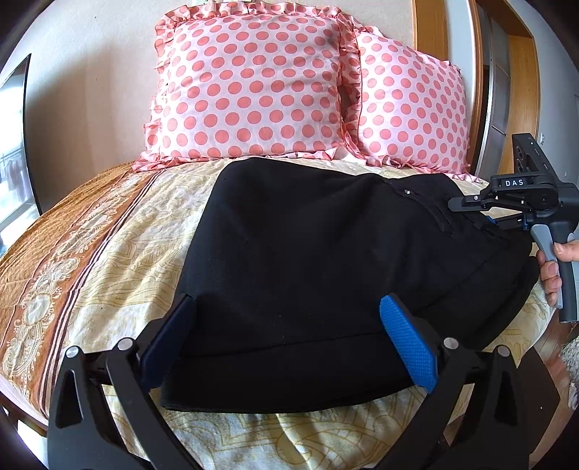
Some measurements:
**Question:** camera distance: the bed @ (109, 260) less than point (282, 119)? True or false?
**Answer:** True

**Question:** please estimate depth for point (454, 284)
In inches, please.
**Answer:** The depth is 5.0 inches.

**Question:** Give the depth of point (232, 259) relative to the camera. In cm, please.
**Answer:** It's about 13.5 centimetres away.

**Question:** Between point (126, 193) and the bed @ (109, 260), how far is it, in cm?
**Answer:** Roughly 19.4 centimetres in a straight line.

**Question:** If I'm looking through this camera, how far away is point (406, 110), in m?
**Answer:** 0.424 metres, roughly.

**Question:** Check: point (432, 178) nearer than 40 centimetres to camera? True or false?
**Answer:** True

